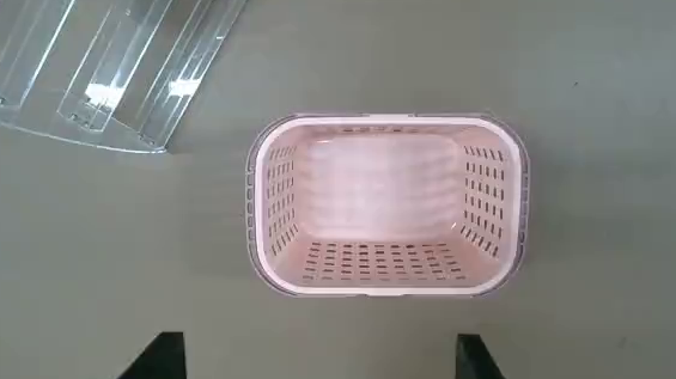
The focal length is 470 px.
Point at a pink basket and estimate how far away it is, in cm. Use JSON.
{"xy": [384, 205], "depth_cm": 66.7}
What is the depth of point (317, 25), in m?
0.638
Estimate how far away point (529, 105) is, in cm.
65.1
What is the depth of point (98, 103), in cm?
64.7
